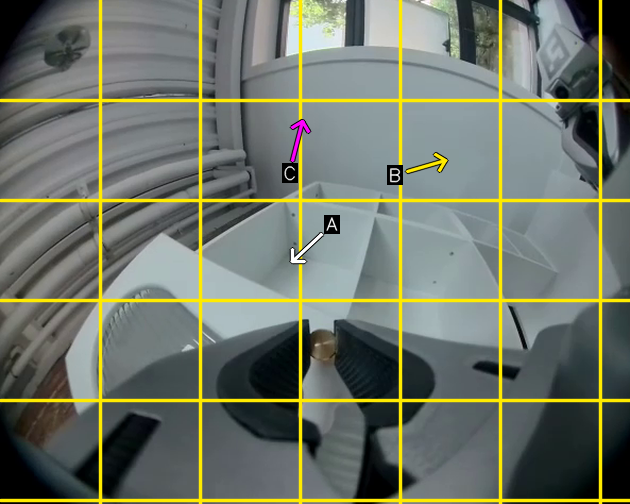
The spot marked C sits 88.6 cm from the camera.
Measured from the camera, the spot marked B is 66.4 cm away.
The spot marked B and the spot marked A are 99.5 cm apart.
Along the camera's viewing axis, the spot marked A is 65.0 cm out.
